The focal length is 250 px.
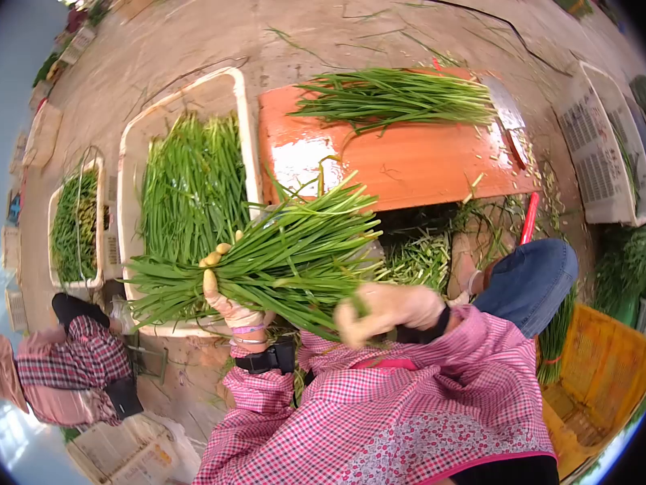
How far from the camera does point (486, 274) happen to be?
0.543m

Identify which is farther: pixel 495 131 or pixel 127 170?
pixel 127 170

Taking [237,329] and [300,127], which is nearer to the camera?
[237,329]

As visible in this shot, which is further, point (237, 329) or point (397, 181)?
point (397, 181)

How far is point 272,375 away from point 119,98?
71.48 inches

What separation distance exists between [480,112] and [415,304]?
55.3 cm

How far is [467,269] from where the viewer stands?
68.7cm

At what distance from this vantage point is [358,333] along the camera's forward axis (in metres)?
0.271

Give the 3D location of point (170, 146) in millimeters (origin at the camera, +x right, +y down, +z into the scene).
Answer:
(-472, -298, 630)

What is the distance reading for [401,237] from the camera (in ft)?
2.521

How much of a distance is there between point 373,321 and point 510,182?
1.774 feet

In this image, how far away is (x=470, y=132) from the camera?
513 millimetres

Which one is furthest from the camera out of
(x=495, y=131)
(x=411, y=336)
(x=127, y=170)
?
(x=127, y=170)

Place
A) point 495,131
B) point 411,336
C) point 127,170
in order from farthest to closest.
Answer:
1. point 127,170
2. point 495,131
3. point 411,336

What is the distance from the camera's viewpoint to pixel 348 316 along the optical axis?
0.280 m

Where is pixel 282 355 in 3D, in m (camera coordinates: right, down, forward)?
(-0.064, 0.188, 0.382)

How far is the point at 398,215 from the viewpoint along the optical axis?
774mm

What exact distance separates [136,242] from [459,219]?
1053mm

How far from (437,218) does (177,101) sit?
907 millimetres

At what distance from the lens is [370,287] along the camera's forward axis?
301 millimetres

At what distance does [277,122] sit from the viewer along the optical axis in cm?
58.5

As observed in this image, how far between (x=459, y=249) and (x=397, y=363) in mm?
516

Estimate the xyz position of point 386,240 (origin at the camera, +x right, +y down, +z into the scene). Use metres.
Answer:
(0.205, -0.006, 0.787)
